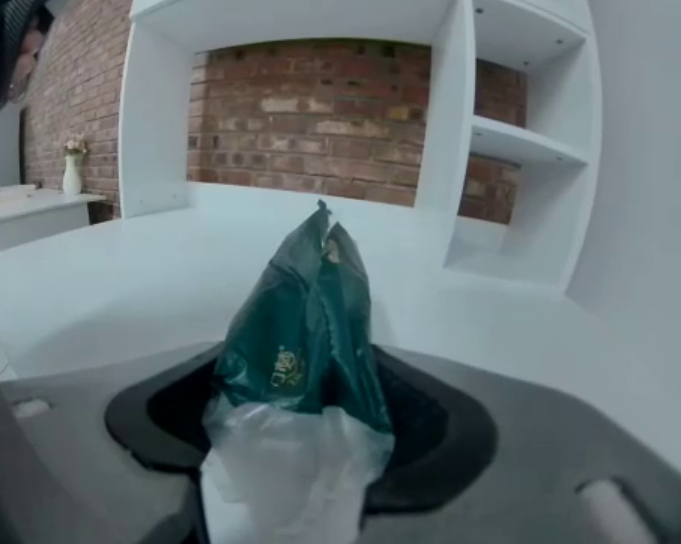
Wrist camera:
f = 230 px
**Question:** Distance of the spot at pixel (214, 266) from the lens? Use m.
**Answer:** 0.305

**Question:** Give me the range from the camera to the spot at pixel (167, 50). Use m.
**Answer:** 0.320

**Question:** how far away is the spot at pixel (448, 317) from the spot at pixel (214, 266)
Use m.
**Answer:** 0.333

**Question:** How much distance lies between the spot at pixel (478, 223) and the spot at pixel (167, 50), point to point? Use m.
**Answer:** 0.993

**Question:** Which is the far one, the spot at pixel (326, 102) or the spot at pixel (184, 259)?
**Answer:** spot at pixel (326, 102)

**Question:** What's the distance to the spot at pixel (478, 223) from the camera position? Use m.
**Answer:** 0.572

